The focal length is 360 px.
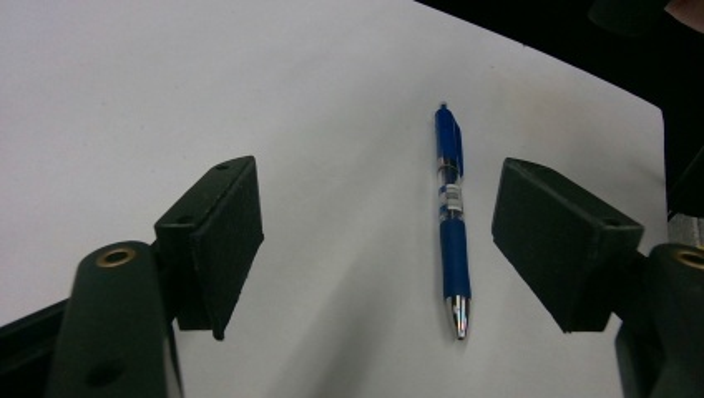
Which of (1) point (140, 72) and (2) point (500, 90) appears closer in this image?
(1) point (140, 72)

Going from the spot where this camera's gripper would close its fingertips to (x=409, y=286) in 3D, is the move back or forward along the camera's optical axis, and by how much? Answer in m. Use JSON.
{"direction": "forward", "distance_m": 0.043}

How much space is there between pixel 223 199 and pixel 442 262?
11.1cm

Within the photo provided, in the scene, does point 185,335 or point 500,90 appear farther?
point 500,90

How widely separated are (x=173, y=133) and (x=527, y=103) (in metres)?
0.238

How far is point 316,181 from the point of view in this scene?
183mm

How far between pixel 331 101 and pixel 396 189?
7.7cm

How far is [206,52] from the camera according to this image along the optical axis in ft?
0.781

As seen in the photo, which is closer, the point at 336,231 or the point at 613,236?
the point at 613,236

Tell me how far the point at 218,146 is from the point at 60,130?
76mm

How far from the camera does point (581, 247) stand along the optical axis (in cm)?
7.7

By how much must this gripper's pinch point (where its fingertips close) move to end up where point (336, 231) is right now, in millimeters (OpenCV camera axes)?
(-17, 9, 54)

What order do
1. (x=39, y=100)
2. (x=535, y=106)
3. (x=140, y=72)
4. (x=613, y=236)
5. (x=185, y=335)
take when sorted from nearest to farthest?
1. (x=613, y=236)
2. (x=185, y=335)
3. (x=39, y=100)
4. (x=140, y=72)
5. (x=535, y=106)

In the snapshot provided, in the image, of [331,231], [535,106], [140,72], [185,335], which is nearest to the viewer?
[185,335]

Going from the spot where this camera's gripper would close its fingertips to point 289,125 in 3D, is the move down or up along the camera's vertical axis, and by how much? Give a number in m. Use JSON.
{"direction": "up", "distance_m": 0.049}

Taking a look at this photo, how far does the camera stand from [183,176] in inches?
6.77

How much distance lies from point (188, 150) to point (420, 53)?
19.3 cm

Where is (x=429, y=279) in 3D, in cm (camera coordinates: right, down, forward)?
(3.5, 3.6, 15.9)

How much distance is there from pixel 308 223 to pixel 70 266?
0.094 metres

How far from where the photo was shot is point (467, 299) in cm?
14.7

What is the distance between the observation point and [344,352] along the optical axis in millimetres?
133

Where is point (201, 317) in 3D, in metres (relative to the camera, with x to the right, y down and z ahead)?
(-0.031, 0.025, 0.075)

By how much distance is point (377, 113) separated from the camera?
22.7 cm

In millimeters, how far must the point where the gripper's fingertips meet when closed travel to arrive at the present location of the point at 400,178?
86

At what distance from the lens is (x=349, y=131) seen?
0.696 feet

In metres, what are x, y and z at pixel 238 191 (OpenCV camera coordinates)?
(-0.028, -0.002, 0.089)

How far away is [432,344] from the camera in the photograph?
141mm
